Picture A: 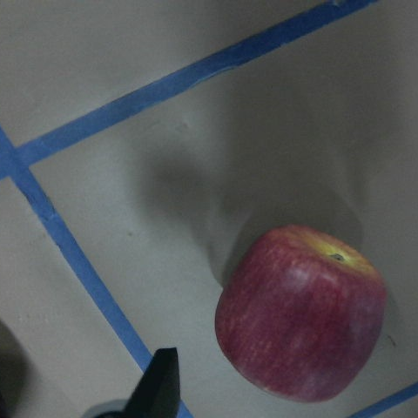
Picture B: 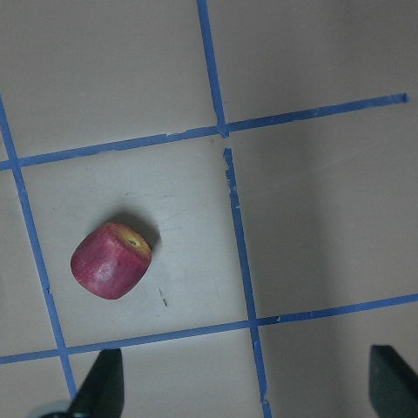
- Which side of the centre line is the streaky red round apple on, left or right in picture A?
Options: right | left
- right
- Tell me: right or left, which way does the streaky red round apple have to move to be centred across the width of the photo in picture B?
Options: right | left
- right
